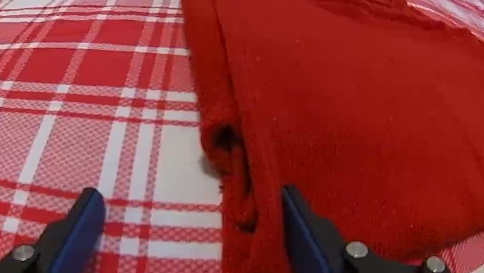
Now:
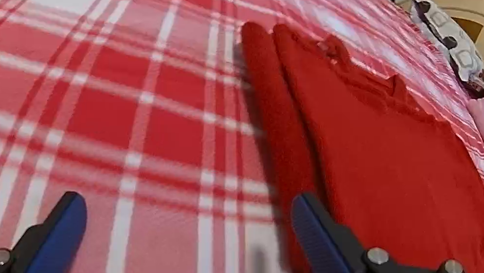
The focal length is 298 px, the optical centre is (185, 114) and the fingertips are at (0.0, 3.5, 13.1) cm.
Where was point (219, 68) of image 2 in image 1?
[162, 13]
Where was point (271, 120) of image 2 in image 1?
[192, 40]
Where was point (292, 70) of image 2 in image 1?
out of view
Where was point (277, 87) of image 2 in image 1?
[202, 11]
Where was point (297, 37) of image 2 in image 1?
out of view
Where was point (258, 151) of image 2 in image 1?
[189, 68]
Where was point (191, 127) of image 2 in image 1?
[120, 59]
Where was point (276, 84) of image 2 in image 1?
[201, 8]
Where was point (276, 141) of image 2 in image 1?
[197, 56]
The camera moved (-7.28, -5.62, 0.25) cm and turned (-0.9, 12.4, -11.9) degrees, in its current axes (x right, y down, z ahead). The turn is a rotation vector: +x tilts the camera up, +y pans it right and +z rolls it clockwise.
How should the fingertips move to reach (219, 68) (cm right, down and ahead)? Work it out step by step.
Match in image 1: (162, 13)
Lens distortion: small
With the camera's turn undone = (162, 13) rotated by (0.9, -12.4, 11.9) degrees = (118, -5)
Disparity in x = 118 - 219 = -101 px
Pixels from centre = 118 - 185 = -67 px
Depth = (focal length · move right - pixels from centre · move ahead) / disparity = (298 · (-7.28) - (-67) · 0.25) / (-101) = (-2169.44 - (-16.75)) / (-101) = -2152.69 / (-101) = 21.3 cm
Right of the camera = (x - centre x) · depth / focal length = (219 - 185) · 21.3 / 298 = 2.4 cm
Down from the camera = (y - centre y) · depth / focal length = (68 - 114) · 21.3 / 298 = -3.3 cm
Offset = (right, down, depth) - fingertips = (2.4, -3.3, 21.3) - (0.0, 3.5, 13.1) = (2.4, -6.8, 8.2) cm
If I closed now, would that point be between the fingertips? no
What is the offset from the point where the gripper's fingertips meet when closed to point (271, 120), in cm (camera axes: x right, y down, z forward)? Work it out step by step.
Match in image 1: (192, 40)
Lens distortion: small
With the camera's turn undone = (192, 40) rotated by (0.9, -12.4, 11.9) degrees = (143, 30)
Disparity in x = 143 - 271 = -128 px
Pixels from centre = 143 - 185 = -42 px
Depth = (focal length · move right - pixels from centre · move ahead) / disparity = (298 · (-7.28) - (-42) · 0.25) / (-128) = (-2169.44 - (-10.5)) / (-128) = -2158.94 / (-128) = 16.9 cm
Right of the camera = (x - centre x) · depth / focal length = (271 - 185) · 16.9 / 298 = 4.9 cm
Down from the camera = (y - centre y) · depth / focal length = (120 - 114) · 16.9 / 298 = 0.3 cm
Offset = (right, down, depth) - fingertips = (4.9, 0.3, 16.9) - (0.0, 3.5, 13.1) = (4.9, -3.2, 3.8) cm
If I closed now, would that point be between the fingertips? no
